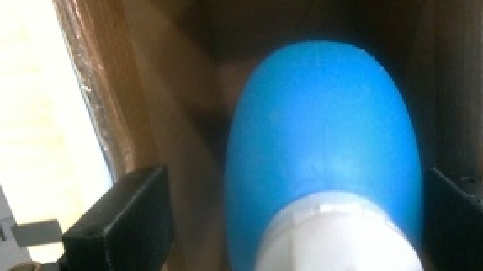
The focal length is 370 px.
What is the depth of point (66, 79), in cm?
26.3
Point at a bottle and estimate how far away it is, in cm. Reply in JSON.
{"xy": [325, 174], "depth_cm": 7.2}
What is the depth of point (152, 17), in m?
0.13
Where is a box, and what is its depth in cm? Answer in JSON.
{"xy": [170, 34], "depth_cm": 15.2}
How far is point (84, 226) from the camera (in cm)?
6.6
